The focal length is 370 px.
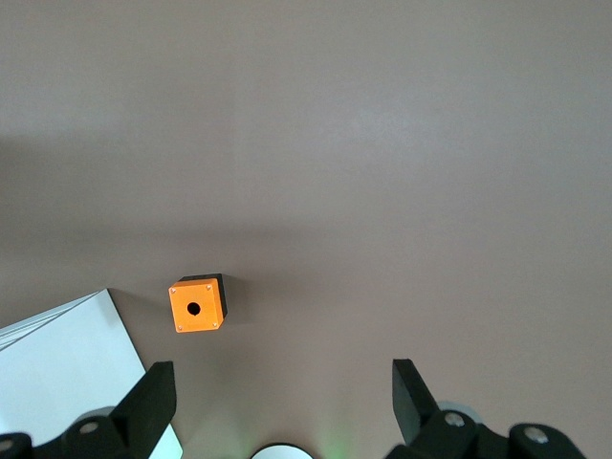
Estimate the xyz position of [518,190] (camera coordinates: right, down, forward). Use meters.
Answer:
(0.347, -0.066, 0.606)

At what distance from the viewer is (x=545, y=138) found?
23.24 inches

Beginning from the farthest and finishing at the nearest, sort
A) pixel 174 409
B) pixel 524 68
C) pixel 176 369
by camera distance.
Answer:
pixel 176 369 → pixel 524 68 → pixel 174 409

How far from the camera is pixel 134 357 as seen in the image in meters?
0.661

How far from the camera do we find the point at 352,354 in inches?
26.24

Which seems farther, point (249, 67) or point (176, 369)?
point (176, 369)

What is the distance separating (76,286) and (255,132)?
423 mm

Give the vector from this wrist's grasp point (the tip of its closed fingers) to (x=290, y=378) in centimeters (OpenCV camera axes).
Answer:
(-2.2, 21.1, 51.5)

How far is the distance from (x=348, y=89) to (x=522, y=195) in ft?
1.100

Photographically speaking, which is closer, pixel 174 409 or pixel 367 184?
pixel 174 409

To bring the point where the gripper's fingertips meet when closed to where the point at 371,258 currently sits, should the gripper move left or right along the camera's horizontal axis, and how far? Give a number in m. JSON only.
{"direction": "right", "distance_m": 0.119}

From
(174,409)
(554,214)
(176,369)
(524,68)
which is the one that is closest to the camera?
(174,409)

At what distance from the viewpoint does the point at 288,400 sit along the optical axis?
68.7 cm

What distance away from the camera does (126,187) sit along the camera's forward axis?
625 millimetres

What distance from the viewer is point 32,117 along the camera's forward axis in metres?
0.608

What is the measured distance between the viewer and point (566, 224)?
24.13 inches

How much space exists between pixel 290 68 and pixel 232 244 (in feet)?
0.993

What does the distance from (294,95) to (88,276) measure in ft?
1.572

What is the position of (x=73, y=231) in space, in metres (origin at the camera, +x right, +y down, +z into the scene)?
(-0.410, 0.002, 0.641)

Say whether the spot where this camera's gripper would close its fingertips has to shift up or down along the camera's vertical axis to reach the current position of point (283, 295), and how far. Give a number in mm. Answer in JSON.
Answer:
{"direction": "down", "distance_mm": 54}

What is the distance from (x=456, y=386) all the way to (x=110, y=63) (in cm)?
81.4

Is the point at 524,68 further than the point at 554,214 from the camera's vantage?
No

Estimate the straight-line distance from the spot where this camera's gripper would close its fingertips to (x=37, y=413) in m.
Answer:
0.442

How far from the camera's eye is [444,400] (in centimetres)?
67.6

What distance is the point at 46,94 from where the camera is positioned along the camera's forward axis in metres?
0.601

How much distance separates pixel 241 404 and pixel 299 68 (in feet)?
1.984

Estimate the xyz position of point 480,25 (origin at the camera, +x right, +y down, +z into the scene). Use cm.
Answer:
(26.5, -31.7, 56.4)
